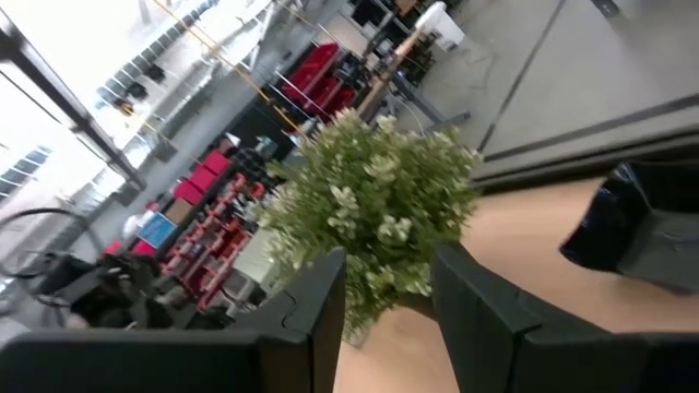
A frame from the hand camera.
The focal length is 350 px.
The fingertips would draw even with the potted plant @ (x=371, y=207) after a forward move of 138 mm.
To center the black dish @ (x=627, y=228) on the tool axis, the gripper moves 189 mm right and 54 mm down.
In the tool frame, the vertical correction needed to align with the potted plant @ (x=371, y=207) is 40 mm down.
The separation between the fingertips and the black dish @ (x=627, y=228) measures 238 mm.
